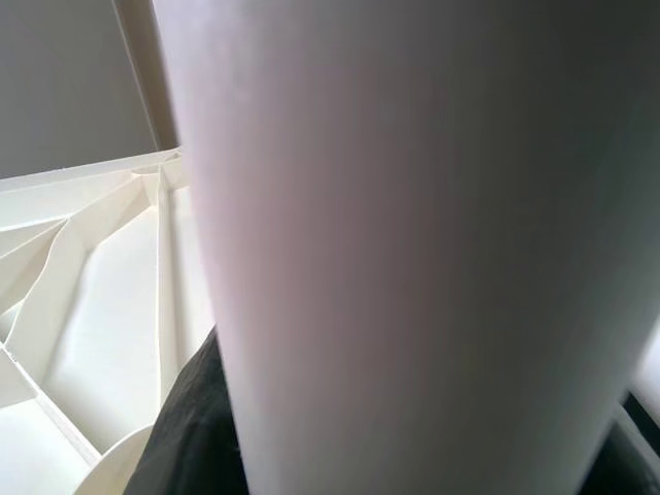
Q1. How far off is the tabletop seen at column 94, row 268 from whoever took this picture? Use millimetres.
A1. Depth: 338 mm.

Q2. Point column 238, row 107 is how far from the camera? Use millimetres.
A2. Close to 70 mm.

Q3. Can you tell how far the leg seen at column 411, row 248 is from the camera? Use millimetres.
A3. Looks like 56 mm.

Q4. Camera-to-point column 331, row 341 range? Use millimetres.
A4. It's 62 mm away.

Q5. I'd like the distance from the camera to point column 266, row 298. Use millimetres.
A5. Somewhere near 62 mm.

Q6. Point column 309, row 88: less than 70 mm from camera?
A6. Yes.

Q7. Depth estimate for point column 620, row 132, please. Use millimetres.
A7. The camera is 51 mm from point column 620, row 132.

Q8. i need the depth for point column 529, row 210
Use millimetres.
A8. Depth: 53 mm.

